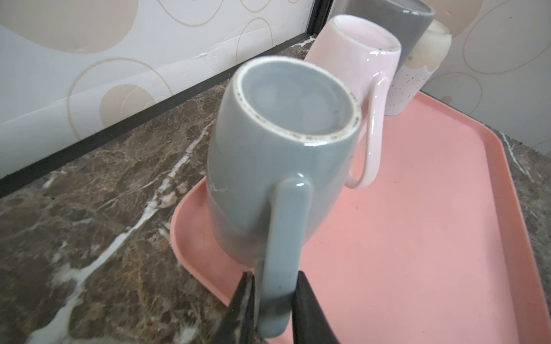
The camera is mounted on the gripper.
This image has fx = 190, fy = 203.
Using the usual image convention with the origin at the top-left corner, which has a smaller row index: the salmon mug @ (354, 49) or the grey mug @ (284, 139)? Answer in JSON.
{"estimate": "the salmon mug"}
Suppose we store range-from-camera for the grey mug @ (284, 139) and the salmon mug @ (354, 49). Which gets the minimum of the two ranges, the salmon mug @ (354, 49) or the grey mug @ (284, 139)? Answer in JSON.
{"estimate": "the grey mug"}
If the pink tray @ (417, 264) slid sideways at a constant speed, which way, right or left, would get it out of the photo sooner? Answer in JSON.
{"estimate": "right"}
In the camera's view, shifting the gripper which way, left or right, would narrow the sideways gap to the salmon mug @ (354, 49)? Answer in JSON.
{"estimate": "right"}
